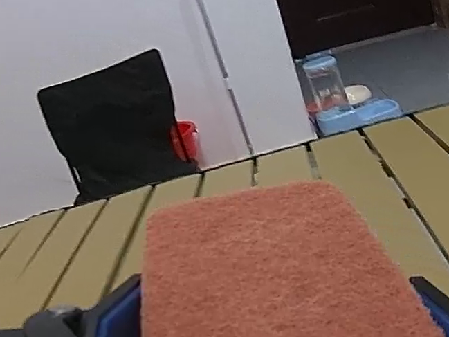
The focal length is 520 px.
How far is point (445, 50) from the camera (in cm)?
300.1
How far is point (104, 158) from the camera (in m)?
1.26
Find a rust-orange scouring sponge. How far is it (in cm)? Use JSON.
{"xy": [279, 315], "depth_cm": 10.5}
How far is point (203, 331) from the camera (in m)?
0.10
